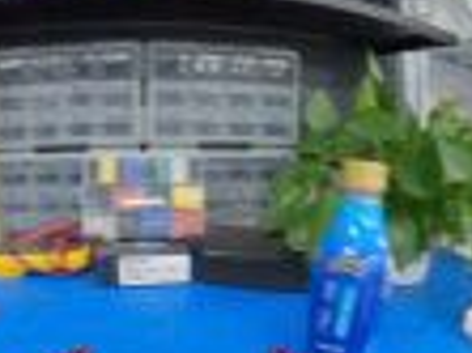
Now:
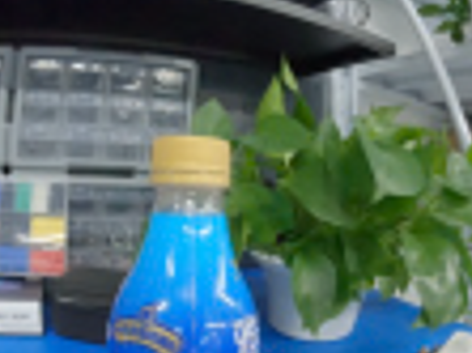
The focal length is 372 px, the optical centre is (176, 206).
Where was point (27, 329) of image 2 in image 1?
[176, 279]
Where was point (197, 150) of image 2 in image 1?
[371, 172]
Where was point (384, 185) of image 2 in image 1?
[450, 173]
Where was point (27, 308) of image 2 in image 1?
[177, 261]
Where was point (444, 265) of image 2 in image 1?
out of view
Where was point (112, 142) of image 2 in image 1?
[234, 121]
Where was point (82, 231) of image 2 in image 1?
[211, 196]
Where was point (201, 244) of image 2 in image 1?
[371, 218]
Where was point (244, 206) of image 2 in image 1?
hidden
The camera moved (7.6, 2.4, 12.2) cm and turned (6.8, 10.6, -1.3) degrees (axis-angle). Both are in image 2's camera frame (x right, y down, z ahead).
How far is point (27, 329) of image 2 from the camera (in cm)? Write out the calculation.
Same point in image 1: (176, 279)
Lens distortion: too large to triangulate
Depth by eye ≈ 40.9 cm
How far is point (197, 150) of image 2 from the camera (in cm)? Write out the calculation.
Same point in image 1: (371, 172)
Lens distortion: too large to triangulate
Depth by eye ≈ 10.8 cm
